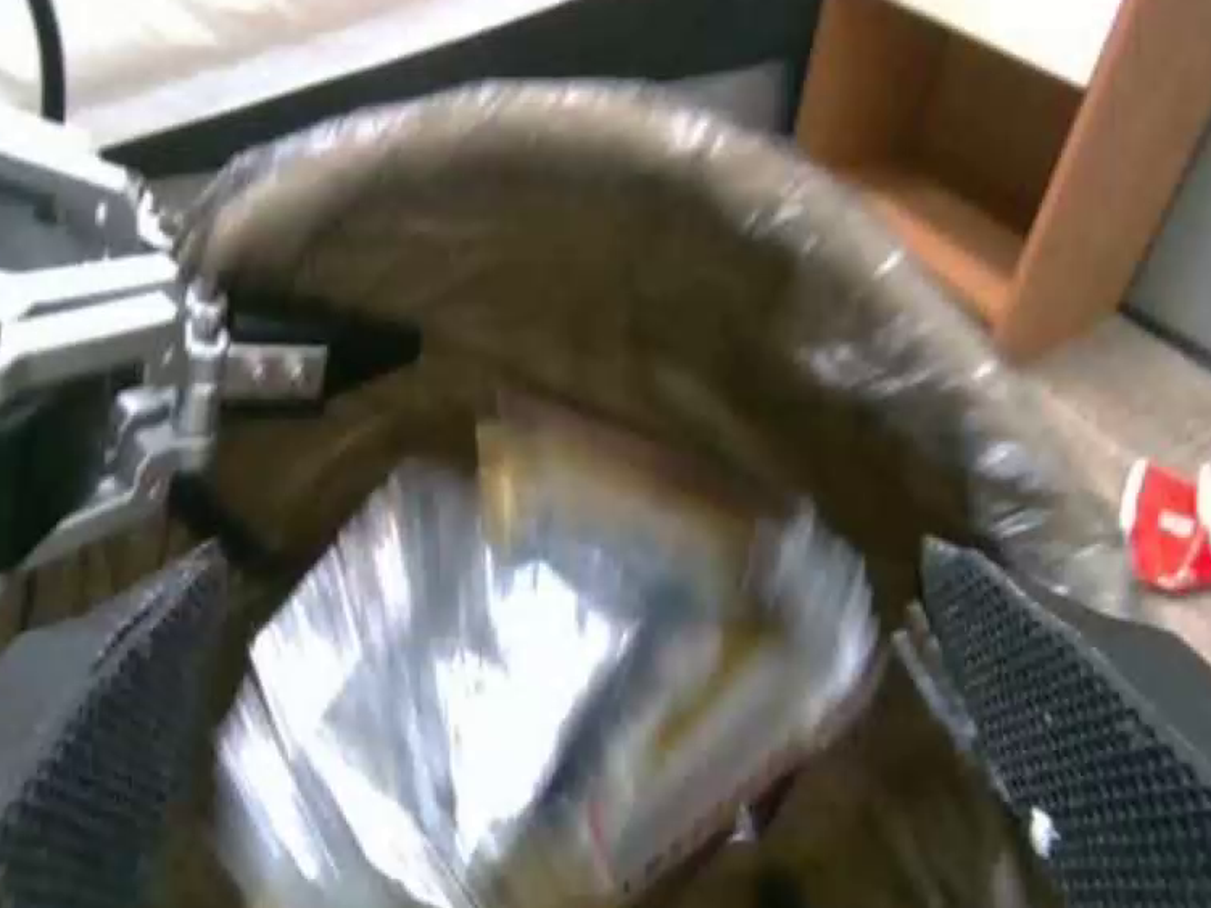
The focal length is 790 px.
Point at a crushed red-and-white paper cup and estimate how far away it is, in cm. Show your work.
Location: (1174, 519)
Endpoints: (1177, 474), (1177, 593)
Size in the image = 593 - 474 = 119 px
Actual size: about 13.1 cm
Depth = focal length * actual size / size in the image = 790 * 13.1 / 119 = 87.0 cm
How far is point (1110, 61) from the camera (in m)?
0.85
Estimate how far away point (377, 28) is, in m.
0.83
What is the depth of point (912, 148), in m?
1.34
